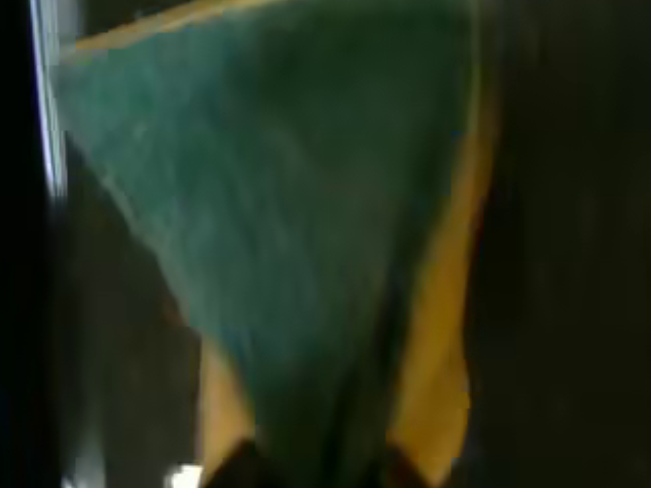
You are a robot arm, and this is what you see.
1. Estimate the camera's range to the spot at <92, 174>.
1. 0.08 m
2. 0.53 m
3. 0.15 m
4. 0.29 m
3
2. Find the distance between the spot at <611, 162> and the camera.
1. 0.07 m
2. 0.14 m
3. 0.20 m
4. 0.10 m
2
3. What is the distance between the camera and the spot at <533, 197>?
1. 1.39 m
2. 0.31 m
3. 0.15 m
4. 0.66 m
3
